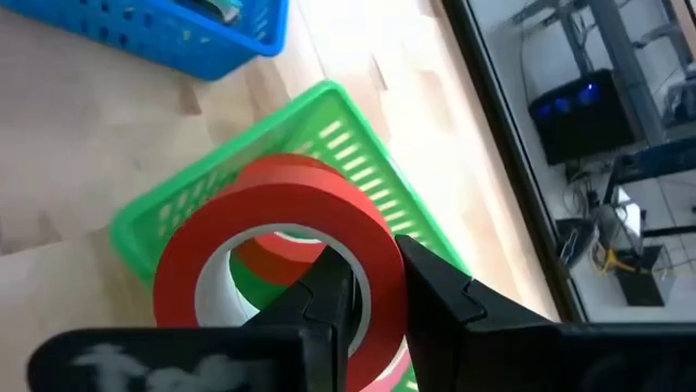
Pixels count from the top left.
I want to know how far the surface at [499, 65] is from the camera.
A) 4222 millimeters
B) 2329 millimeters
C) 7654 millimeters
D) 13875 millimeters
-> B) 2329 millimeters
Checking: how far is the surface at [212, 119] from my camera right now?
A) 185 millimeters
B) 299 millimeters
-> A) 185 millimeters
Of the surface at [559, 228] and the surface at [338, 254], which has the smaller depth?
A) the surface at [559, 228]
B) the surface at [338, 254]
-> B) the surface at [338, 254]
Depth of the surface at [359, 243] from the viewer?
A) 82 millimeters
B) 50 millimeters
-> A) 82 millimeters
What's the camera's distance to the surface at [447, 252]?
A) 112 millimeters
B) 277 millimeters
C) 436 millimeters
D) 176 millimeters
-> D) 176 millimeters
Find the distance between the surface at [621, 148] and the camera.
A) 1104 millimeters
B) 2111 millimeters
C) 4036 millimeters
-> B) 2111 millimeters
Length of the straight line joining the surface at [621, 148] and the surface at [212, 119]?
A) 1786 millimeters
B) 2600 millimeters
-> B) 2600 millimeters
